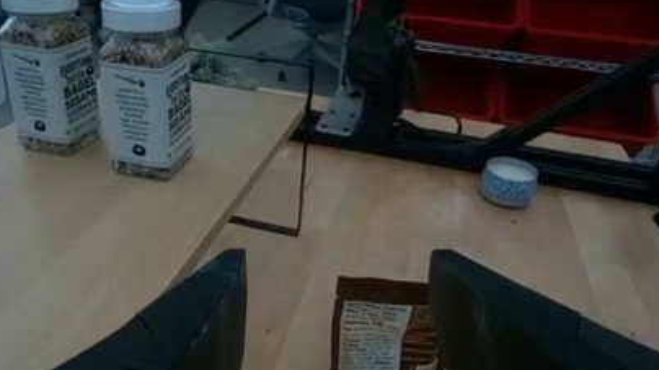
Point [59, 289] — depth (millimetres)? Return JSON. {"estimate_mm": 242}
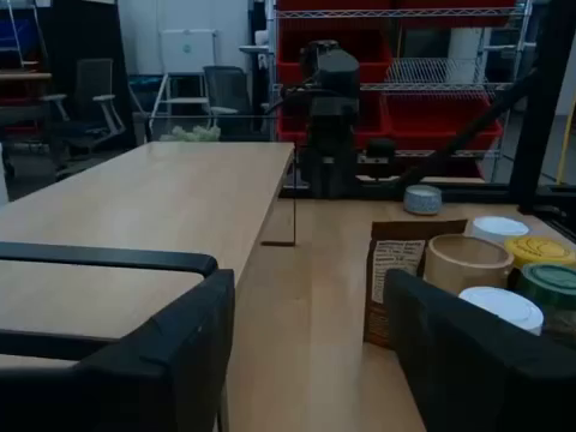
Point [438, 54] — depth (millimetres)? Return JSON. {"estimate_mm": 2152}
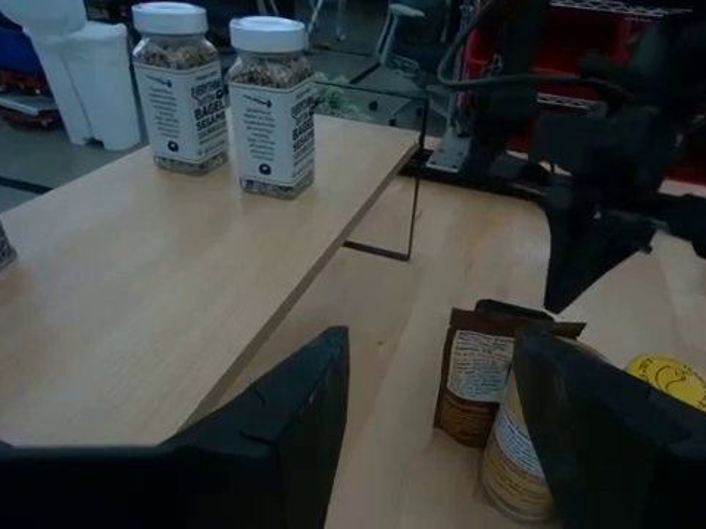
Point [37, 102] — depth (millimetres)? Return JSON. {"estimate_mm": 3013}
